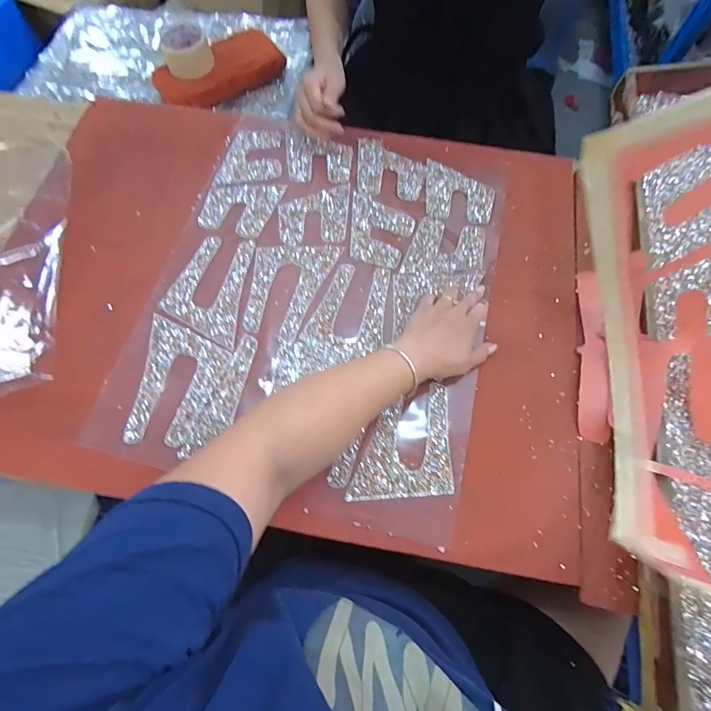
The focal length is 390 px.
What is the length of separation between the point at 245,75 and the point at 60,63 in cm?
42.2

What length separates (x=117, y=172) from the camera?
586 millimetres

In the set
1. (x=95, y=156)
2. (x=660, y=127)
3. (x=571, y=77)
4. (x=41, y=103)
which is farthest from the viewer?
(x=571, y=77)

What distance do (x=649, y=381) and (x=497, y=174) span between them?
1.175ft

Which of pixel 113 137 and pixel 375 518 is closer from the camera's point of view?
pixel 375 518

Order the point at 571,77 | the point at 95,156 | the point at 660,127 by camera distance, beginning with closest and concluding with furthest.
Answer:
the point at 660,127, the point at 95,156, the point at 571,77

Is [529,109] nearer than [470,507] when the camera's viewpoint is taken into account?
No

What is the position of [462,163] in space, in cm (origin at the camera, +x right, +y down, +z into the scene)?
(16.5, -29.7, 60.8)

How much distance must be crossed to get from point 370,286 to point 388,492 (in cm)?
26.3

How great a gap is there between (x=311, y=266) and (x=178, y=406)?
250 millimetres

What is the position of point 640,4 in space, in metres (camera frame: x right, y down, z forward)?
(1.105, -1.364, 1.522)

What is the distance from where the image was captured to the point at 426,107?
747mm

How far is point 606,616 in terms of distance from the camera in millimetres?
524

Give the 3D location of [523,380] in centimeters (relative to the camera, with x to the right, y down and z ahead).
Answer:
(20.9, 3.1, 48.6)

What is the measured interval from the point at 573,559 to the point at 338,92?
670mm

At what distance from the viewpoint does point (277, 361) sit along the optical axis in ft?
1.62

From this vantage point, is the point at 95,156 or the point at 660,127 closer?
the point at 660,127

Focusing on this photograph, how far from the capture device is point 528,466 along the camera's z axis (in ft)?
1.48

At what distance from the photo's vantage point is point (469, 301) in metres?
0.49

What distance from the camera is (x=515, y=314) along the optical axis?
514 millimetres

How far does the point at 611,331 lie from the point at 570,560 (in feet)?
0.87

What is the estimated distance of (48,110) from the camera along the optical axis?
25.75 inches

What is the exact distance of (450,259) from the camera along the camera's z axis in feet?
1.79
